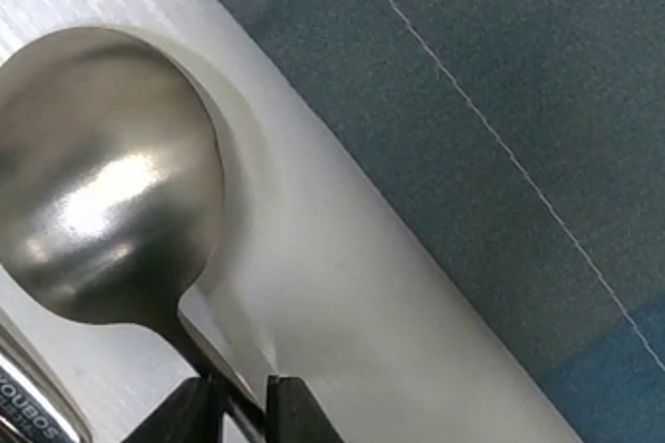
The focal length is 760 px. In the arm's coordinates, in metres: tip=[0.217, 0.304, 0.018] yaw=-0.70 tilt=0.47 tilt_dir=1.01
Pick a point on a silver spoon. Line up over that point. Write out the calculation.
Silver spoon: pixel (97, 180)
Going straight down, the gripper lands at: (246, 375)
Gap right in the picture: about -0.024 m
Gap up in the picture: about 0.043 m
Picture right, in the arm's axes = (cos(yaw), sin(yaw)) = (cos(-0.70), sin(-0.70)) = (0.765, -0.644)
Picture up, in the arm's axes = (-sin(yaw), cos(yaw)) = (0.644, 0.765)
Move = gap right * picture right + gap up * picture up = -0.024 * (0.765, -0.644) + 0.043 * (0.644, 0.765) = (0.009, 0.048) m
New position = tip + move = (0.217, 0.304) + (0.009, 0.048) = (0.226, 0.352) m
Length of the move = sqrt(0.009^2 + 0.048^2) = 0.049 m
Lined up to begin with (within 0.02 m)? 0.049 >= 0.02, so no
